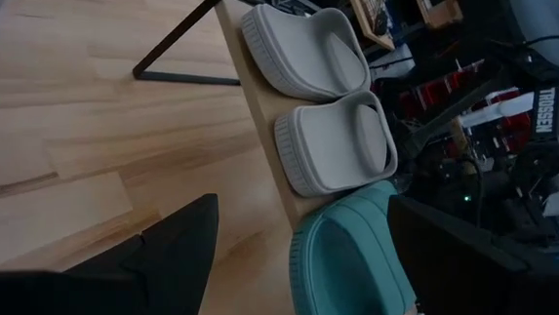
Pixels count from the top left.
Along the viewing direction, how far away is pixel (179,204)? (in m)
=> Approx. 0.35 metres.
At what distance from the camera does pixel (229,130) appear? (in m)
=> Approx. 0.46 metres.
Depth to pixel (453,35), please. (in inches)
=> Approx. 147 inches.
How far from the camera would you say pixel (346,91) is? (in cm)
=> Approx. 36 centimetres.
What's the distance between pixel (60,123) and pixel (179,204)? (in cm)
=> Approx. 14 centimetres.
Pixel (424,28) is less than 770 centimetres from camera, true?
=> Yep.
